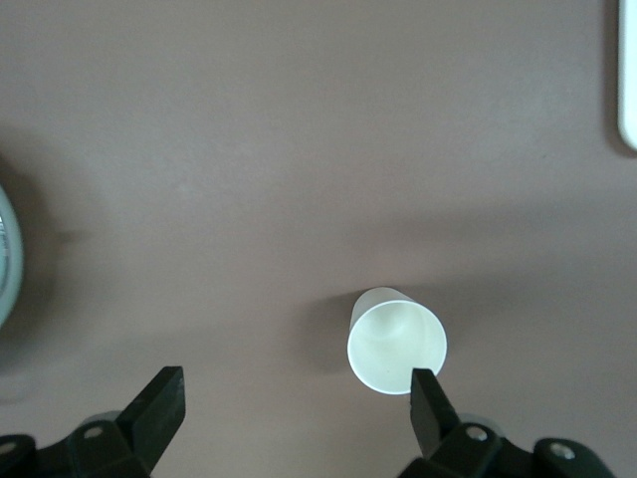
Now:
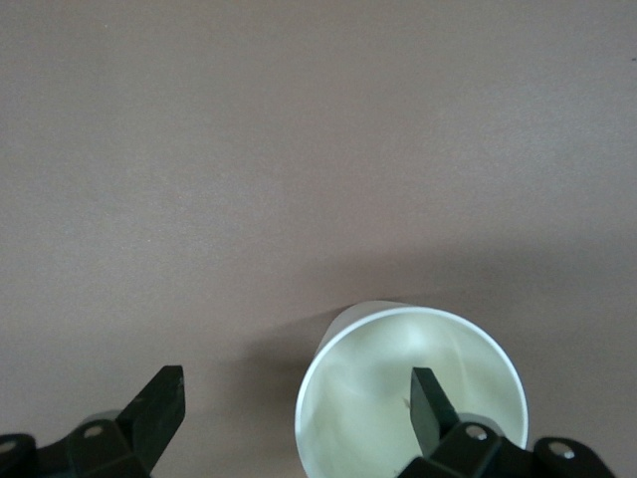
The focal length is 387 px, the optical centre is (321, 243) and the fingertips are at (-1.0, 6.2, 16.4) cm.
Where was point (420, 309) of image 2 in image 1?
[410, 302]
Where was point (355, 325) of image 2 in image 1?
[371, 309]
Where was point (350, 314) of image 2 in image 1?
[368, 300]
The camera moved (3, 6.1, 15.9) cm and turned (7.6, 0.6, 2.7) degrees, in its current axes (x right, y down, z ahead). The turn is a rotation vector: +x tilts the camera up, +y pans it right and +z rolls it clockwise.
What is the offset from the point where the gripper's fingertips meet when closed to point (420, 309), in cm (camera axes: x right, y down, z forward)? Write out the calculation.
Same point in image 1: (410, 302)
Lens distortion: small
Without the rotation = (410, 302) rotated by (-7.6, -0.6, -2.7) degrees = (412, 351)
Shift in y = 351 - 309 = 42 px
Pixels from centre = 351 - 243 = 108 px
Depth = (focal length · move down - pixels from centre · move ahead) / shift = (387 · 6.1 - 108 · 15.9) / 42 = (2360.7 - 1717.2) / 42 = 643.5 / 42 = 15.3 cm
Right of the camera = (x - centre x) · depth / focal length = (420 - 321) · 15.3 / 387 = 3.9 cm
Down from the camera = (y - centre y) · depth / focal length = (309 - 243) · 15.3 / 387 = 2.6 cm
Offset = (right, down, depth) - fingertips = (3.9, 2.6, 15.3) - (-1.0, 6.2, 16.4) = (4.9, -3.6, -1.1) cm
Is that point where the fingertips would close? no
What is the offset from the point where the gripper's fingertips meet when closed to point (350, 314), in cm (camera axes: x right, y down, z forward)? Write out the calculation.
Same point in image 1: (368, 300)
Lens distortion: small
Without the rotation = (368, 300) rotated by (-7.6, -0.6, -2.7) degrees = (369, 351)
Shift in y = 351 - 314 = 37 px
Pixels from centre = 351 - 243 = 108 px
Depth = (focal length · move down - pixels from centre · move ahead) / shift = (387 · 6.1 - 108 · 15.9) / 37 = (2360.7 - 1717.2) / 37 = 643.5 / 37 = 17.4 cm
Right of the camera = (x - centre x) · depth / focal length = (350 - 321) · 17.4 / 387 = 1.3 cm
Down from the camera = (y - centre y) · depth / focal length = (314 - 243) · 17.4 / 387 = 3.2 cm
Offset = (right, down, depth) - fingertips = (1.3, 3.2, 17.4) - (-1.0, 6.2, 16.4) = (2.3, -3.0, 1.0) cm
Is that point where the fingertips would close? no
